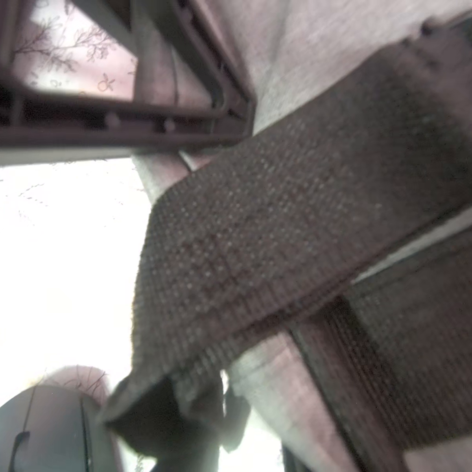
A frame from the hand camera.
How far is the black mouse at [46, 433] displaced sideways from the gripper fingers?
87 mm left.

